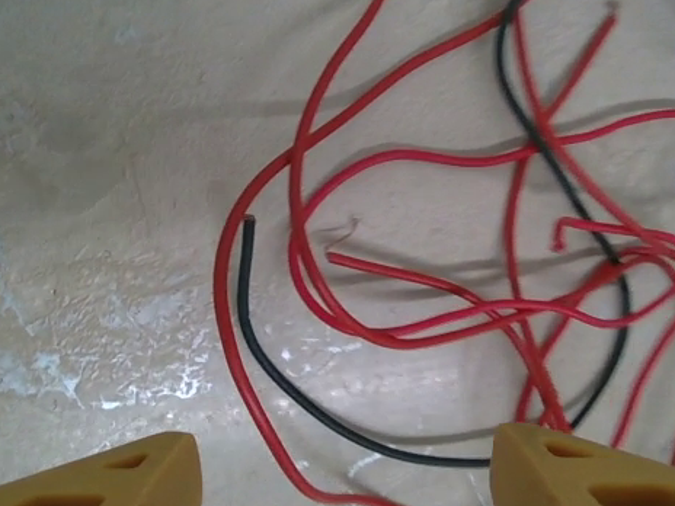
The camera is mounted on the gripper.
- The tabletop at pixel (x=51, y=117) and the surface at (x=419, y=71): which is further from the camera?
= surface at (x=419, y=71)
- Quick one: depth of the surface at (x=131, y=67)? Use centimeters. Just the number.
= 14.3
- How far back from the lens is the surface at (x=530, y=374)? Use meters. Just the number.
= 0.200
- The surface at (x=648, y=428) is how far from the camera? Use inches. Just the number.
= 9.1
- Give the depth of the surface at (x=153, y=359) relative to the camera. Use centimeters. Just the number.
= 15.9
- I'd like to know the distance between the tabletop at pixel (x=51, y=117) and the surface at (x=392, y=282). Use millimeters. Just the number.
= 106
